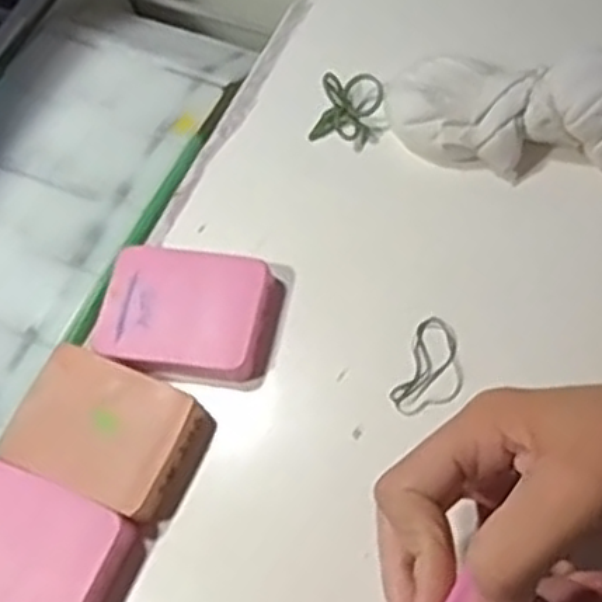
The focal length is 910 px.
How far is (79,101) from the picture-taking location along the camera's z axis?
0.480 m

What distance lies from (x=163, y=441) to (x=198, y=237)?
10.2 cm

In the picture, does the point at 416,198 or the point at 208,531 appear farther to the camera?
the point at 416,198

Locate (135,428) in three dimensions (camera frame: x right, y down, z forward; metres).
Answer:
(-0.067, 0.053, 0.391)

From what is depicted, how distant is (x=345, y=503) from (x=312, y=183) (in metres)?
0.155

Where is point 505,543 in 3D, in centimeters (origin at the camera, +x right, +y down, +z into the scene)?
(5.9, 6.9, 25.6)

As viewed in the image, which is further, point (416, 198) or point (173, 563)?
point (416, 198)

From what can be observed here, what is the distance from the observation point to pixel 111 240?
438mm

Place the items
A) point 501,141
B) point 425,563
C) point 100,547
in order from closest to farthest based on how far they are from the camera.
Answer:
point 425,563
point 100,547
point 501,141

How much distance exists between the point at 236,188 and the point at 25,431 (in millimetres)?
145

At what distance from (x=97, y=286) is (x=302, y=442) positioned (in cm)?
12.0

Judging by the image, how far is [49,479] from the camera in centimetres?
38.6

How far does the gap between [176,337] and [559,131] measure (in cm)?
19.3

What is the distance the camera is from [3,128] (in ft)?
1.567

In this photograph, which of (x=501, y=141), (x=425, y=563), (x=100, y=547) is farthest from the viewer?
(x=501, y=141)

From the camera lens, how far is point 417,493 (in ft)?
0.947

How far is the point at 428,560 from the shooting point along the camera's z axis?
0.283 m

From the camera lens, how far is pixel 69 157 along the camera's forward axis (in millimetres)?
464

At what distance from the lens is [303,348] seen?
1.321 feet

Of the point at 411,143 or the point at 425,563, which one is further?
the point at 411,143

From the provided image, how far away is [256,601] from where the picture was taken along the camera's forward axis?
369mm

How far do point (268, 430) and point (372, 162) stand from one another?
13.8 cm

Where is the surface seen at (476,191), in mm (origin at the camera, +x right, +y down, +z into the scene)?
(83, -52, 423)
